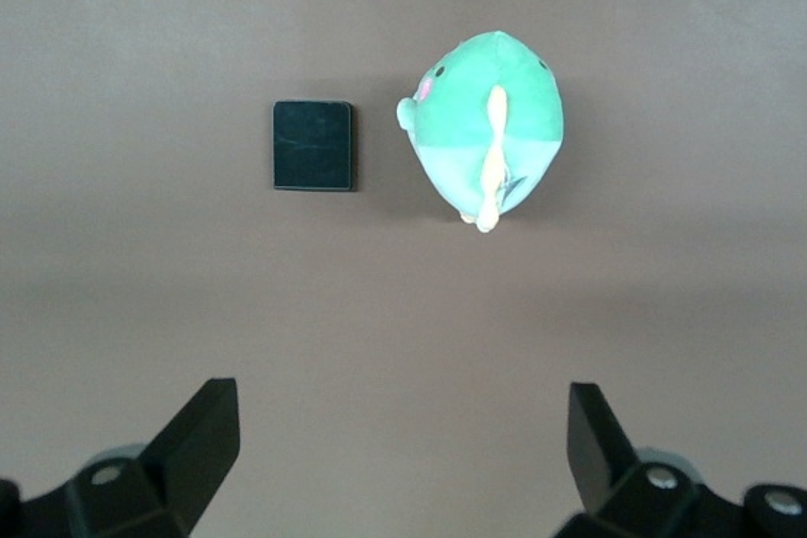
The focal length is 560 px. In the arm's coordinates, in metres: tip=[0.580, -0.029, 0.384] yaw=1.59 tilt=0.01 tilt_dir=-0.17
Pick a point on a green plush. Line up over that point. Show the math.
Green plush: pixel (482, 119)
Going straight down, the gripper lands at: (431, 202)
Error right in the picture ≈ 0.037 m
Error up in the picture ≈ 0.079 m
Picture right, in the arm's axes = (cos(yaw), sin(yaw)) = (cos(1.59), sin(1.59)) = (-0.019, 1.000)
Picture up, in the arm's axes = (-sin(yaw), cos(yaw)) = (-1.000, -0.019)
Move = error right × picture right + error up × picture up = 0.037 × (-0.019, 1.000) + 0.079 × (-1.000, -0.019) = (-0.080, 0.035) m
Target = tip + move = (0.580, -0.029) + (-0.080, 0.035) = (0.500, 0.006) m
Length of the move = √((-0.080)² + 0.035²) = 0.087 m
Lined up to begin with (within 0.02 m)? 0.087 ≥ 0.02, so no
